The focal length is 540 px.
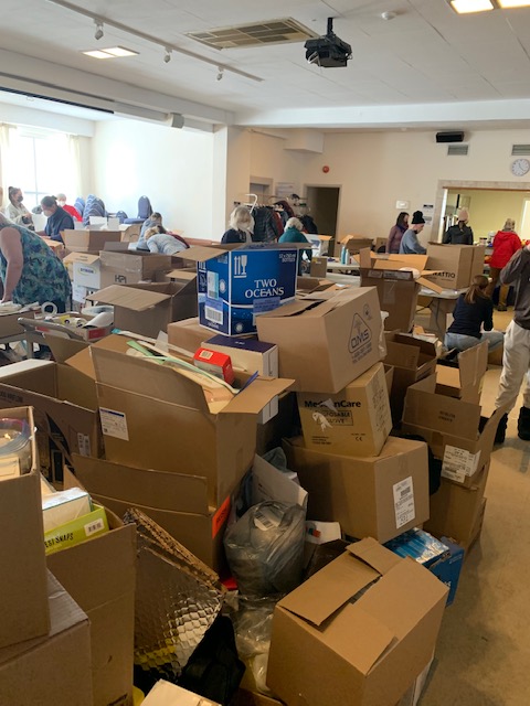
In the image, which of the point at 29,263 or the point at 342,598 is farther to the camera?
the point at 29,263

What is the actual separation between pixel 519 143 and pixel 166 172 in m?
6.39

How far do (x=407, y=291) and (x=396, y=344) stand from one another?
79.0 inches

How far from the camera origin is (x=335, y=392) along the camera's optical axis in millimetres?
1823

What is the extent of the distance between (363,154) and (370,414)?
976 centimetres

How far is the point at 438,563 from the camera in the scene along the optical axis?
193 centimetres

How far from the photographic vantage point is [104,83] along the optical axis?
22.5 feet

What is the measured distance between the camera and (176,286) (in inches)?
132

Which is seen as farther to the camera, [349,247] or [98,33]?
[349,247]

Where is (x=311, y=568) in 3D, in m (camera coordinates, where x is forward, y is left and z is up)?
(1.68, -0.15, -0.67)

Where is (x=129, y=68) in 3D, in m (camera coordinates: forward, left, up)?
(6.27, 1.57, 3.31)

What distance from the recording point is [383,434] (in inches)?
78.2

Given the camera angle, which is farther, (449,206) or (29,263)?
(449,206)

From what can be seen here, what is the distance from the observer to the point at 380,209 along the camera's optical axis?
34.7ft

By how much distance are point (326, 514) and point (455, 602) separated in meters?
0.74

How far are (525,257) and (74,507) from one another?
3362 mm

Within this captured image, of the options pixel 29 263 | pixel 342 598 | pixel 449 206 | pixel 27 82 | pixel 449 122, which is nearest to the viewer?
pixel 342 598

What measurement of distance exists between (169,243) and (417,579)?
3.73 metres

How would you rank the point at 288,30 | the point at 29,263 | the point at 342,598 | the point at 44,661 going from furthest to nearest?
the point at 288,30 > the point at 29,263 > the point at 342,598 > the point at 44,661

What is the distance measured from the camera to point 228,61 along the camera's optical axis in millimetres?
5531

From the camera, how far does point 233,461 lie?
5.35 ft

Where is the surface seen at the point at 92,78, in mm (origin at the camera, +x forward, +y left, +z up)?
(6695, 2146, 3407)

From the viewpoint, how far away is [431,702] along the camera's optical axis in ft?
5.71
